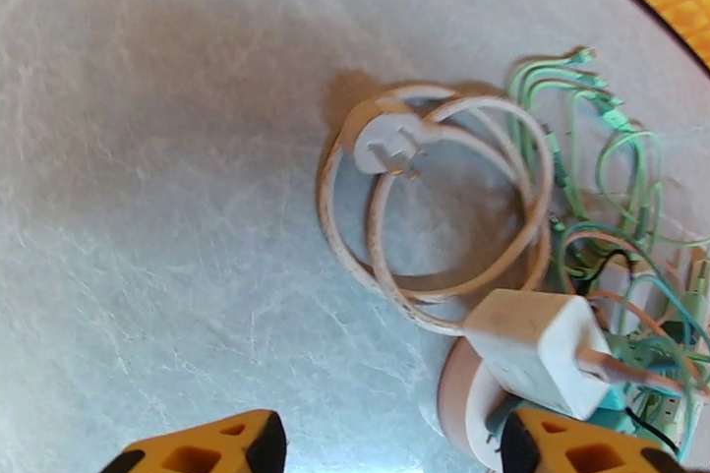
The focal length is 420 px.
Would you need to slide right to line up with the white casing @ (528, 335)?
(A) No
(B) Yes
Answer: B
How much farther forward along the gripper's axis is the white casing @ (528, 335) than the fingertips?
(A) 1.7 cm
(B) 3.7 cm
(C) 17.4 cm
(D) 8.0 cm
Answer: B
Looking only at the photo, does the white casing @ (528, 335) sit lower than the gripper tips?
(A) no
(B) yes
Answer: A
